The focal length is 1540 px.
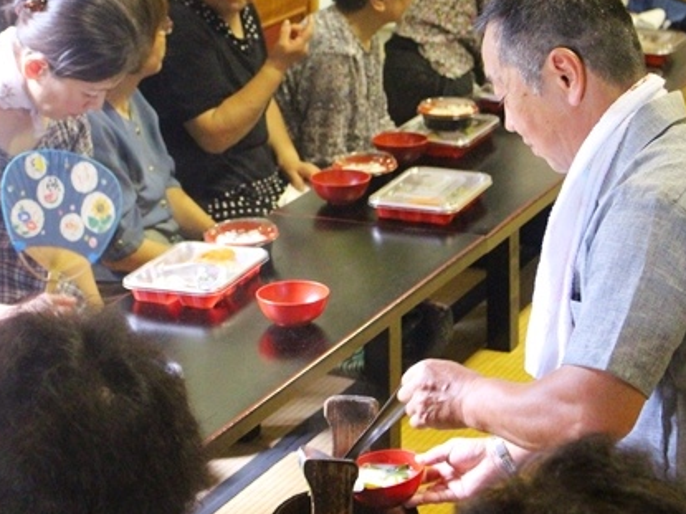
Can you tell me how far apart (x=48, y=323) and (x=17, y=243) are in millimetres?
1375

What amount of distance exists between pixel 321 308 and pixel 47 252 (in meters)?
0.54

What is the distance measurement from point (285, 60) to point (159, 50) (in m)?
0.48

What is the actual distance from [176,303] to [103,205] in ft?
0.84

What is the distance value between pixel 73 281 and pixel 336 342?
21.3 inches

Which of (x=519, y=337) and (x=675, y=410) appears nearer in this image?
(x=675, y=410)

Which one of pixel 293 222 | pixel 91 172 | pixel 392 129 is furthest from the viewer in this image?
pixel 392 129

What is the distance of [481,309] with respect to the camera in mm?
4743

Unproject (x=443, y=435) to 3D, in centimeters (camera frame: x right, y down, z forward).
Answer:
(25, 45, 390)

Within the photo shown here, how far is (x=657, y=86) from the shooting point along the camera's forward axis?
2.13 metres

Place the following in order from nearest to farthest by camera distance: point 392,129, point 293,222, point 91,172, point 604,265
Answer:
point 604,265 < point 91,172 < point 293,222 < point 392,129

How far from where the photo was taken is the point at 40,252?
9.60 feet

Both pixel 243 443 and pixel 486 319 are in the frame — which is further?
pixel 486 319

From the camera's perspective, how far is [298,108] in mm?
4646

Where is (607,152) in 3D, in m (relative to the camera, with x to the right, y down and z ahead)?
(0.36, -0.14, 2.11)

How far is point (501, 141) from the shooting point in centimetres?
432

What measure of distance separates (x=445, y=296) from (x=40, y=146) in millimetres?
1711

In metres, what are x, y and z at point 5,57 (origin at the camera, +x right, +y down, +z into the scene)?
(-0.68, -0.40, 3.09)

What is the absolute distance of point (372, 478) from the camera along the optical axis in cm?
239

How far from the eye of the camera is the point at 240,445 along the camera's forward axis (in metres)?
3.88

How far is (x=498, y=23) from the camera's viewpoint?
221 cm

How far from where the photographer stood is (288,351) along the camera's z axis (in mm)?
2880
